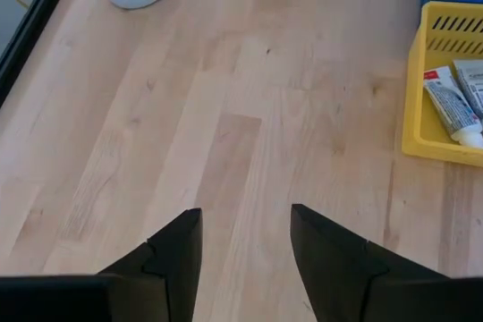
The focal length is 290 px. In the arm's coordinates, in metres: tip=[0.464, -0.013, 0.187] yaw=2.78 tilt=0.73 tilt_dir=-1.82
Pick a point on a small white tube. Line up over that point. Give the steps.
Small white tube: pixel (461, 121)
Spot straight below the gripper: (249, 254)
Offset right in the picture ~ 0.204 m
Offset up in the picture ~ 0.114 m
Picture right, in the arm's axes = (cos(yaw), sin(yaw)) = (cos(2.78), sin(2.78)) = (-0.935, 0.354)
Picture up, in the arm's axes = (-sin(yaw), cos(yaw)) = (-0.354, -0.935)
Move = offset right * picture right + offset up * picture up = 0.204 * (-0.935, 0.354) + 0.114 * (-0.354, -0.935) = (-0.231, -0.034) m
New position = tip + move = (0.464, -0.013) + (-0.231, -0.034) = (0.233, -0.047) m
Distance to move = sqrt((-0.231)**2 + (-0.034)**2) = 0.233 m
Lined up before moving (within 0.02 m)? 0.233 >= 0.02, so no
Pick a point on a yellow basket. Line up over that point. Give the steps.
Yellow basket: pixel (459, 34)
Spot straight below the gripper: (249, 254)
Offset right in the picture ~ 0.221 m
Offset up in the picture ~ 0.207 m
Picture right, in the arm's axes = (cos(yaw), sin(yaw)) = (cos(2.78), sin(2.78)) = (-0.935, 0.354)
Picture up, in the arm's axes = (-sin(yaw), cos(yaw)) = (-0.354, -0.935)
Move = offset right * picture right + offset up * picture up = 0.221 * (-0.935, 0.354) + 0.207 * (-0.354, -0.935) = (-0.280, -0.115) m
New position = tip + move = (0.464, -0.013) + (-0.280, -0.115) = (0.184, -0.128) m
Distance to move = sqrt((-0.280)**2 + (-0.115)**2) = 0.303 m
Lined up before moving (within 0.02 m)? 0.303 >= 0.02, so no
